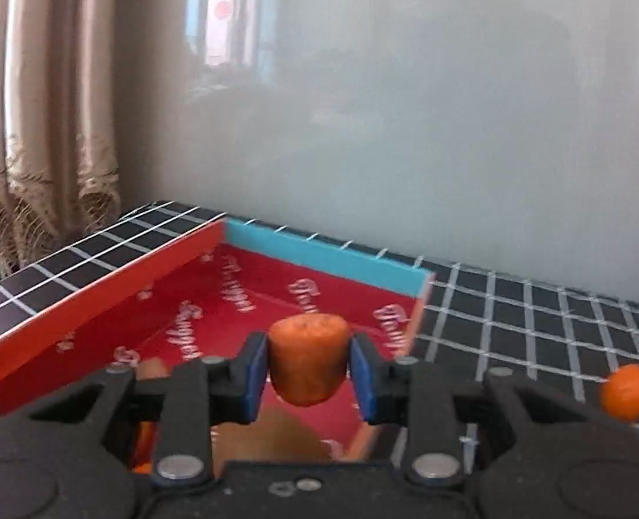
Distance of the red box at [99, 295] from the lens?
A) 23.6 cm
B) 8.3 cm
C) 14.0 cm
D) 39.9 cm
A
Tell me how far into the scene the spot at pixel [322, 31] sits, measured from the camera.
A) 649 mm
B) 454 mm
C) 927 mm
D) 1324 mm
B
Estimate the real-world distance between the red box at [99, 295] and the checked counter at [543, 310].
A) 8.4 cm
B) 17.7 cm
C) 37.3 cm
C
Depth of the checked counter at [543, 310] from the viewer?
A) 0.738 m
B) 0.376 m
B
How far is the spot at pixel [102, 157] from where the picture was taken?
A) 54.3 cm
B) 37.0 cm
A
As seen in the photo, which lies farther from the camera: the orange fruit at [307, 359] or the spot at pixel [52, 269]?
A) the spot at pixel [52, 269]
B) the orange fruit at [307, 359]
A
